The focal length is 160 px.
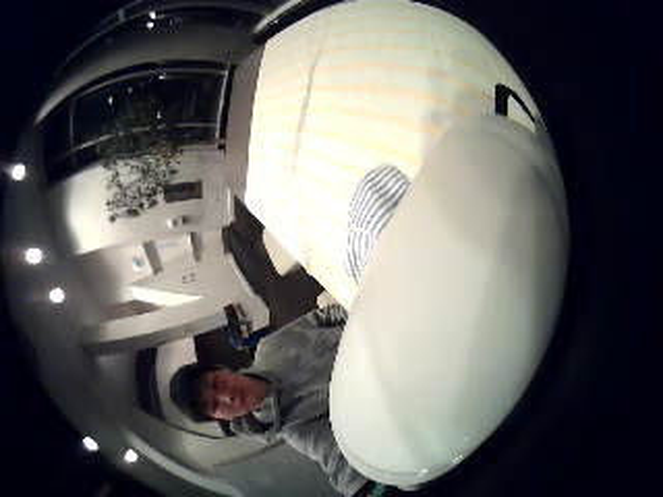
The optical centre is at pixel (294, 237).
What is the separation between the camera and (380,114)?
0.243m

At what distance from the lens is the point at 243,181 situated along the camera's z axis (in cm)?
84.1

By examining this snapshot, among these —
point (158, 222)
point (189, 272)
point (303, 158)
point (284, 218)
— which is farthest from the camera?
point (189, 272)

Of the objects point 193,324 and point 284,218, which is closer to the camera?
point 284,218

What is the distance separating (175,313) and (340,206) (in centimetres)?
327.2

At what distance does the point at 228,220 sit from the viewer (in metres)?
3.183

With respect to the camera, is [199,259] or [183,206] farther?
[199,259]

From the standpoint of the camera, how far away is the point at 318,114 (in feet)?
1.190

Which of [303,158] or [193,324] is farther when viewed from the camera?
[193,324]

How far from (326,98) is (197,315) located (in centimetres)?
319.2

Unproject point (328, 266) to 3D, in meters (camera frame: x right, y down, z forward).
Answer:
(0.097, 0.081, 0.444)

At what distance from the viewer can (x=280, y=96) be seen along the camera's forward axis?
46.0 cm

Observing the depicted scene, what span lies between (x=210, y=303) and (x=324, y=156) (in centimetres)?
310.3

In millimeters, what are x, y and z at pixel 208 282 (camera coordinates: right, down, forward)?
(-1803, 950, 3051)

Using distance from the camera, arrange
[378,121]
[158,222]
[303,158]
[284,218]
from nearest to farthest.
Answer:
[378,121], [303,158], [284,218], [158,222]

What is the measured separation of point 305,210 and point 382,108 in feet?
1.083

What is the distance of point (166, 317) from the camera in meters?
2.152

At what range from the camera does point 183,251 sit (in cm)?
302.8

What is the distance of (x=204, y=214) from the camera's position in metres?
2.787

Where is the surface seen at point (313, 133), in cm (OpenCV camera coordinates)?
(5.4, -28.6, 39.0)

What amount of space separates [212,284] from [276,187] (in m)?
3.148

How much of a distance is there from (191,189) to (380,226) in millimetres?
3004

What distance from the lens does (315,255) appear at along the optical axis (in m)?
0.478
